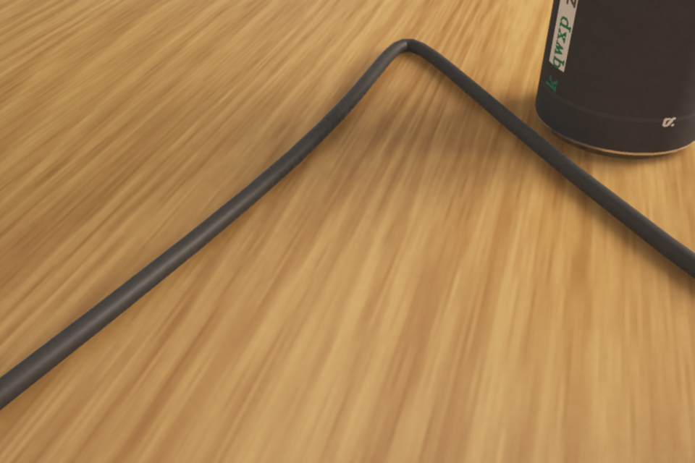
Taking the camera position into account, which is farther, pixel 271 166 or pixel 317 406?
pixel 271 166

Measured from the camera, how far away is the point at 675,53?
257 mm

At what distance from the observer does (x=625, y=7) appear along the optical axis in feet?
0.828

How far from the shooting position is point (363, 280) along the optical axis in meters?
0.225

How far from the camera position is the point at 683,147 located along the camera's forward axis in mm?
285

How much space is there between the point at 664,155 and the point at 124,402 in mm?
219

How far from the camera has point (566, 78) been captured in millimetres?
281

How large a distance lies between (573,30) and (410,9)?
6.52 inches

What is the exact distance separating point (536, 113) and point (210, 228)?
0.490 feet

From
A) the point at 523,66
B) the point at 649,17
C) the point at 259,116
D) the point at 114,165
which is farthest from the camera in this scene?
the point at 523,66

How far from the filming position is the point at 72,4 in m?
0.419

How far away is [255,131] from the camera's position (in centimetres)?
30.1

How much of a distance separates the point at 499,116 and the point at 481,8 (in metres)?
0.144

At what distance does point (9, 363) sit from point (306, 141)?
133mm

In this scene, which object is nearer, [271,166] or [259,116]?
[271,166]

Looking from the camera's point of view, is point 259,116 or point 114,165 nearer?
point 114,165

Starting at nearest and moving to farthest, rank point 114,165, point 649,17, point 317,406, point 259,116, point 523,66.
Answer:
1. point 317,406
2. point 649,17
3. point 114,165
4. point 259,116
5. point 523,66

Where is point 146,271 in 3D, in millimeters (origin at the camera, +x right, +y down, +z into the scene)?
(-59, 12, 217)

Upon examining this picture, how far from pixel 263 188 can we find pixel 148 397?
0.306ft

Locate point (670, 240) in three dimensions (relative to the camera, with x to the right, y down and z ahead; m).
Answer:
(0.101, 0.003, 0.233)

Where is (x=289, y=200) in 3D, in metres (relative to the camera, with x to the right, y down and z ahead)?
(-0.020, -0.011, 0.260)

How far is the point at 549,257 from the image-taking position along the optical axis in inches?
9.26

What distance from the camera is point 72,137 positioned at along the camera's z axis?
0.294m
